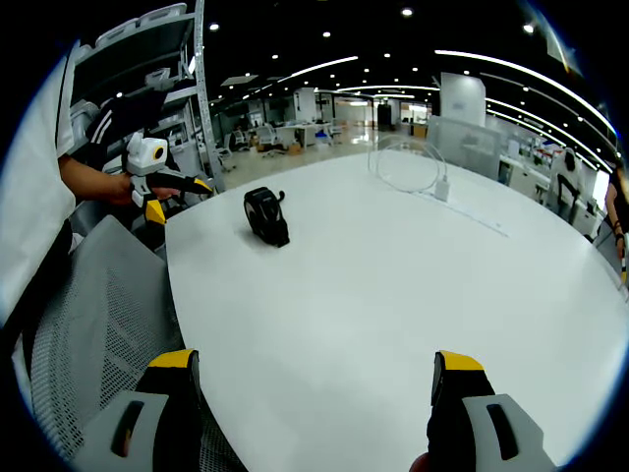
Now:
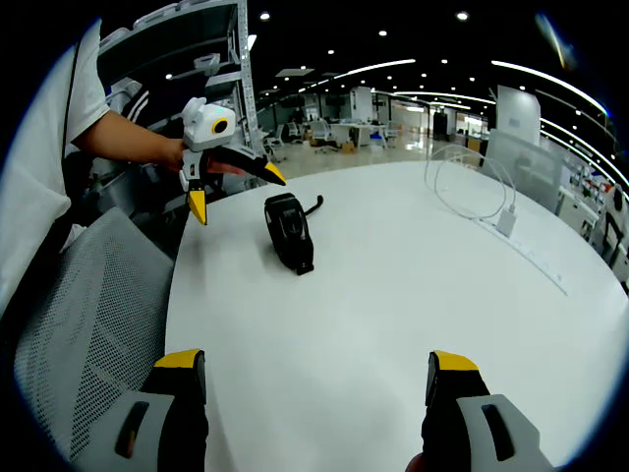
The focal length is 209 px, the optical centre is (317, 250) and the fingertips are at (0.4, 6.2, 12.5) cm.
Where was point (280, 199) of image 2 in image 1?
[257, 191]
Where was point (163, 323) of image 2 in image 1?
[167, 314]
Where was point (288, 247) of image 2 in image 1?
[268, 227]
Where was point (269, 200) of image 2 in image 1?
[249, 193]
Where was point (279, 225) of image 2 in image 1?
[260, 210]
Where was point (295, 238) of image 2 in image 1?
[273, 219]
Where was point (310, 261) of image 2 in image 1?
[286, 235]
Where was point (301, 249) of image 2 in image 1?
[278, 227]
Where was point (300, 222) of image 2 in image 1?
[276, 207]
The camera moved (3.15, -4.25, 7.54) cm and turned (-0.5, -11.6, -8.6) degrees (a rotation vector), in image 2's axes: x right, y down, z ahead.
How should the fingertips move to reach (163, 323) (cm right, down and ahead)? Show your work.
Same point in image 1: (167, 314)
Lens distortion: too large to triangulate
Estimated depth ≈ 23.1 cm
Right of the camera ≈ -22.5 cm
Down from the camera ≈ 10.6 cm
From the fingertips = (right, down, depth) - fingertips = (-22.5, 10.6, 23.1) - (0.4, 6.2, 12.5) = (-22.9, 4.4, 10.6) cm
Between the fingers? no
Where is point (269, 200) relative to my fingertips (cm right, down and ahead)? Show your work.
Same point in image 1: (249, 193)
Lens distortion: too large to triangulate
Estimated depth ≈ 26.9 cm
Right of the camera ≈ -6.4 cm
Down from the camera ≈ -6.7 cm
From the fingertips = (right, down, depth) - fingertips = (-6.4, -6.7, 26.9) - (0.4, 6.2, 12.5) = (-6.8, -12.9, 14.4) cm
Between the fingers? no
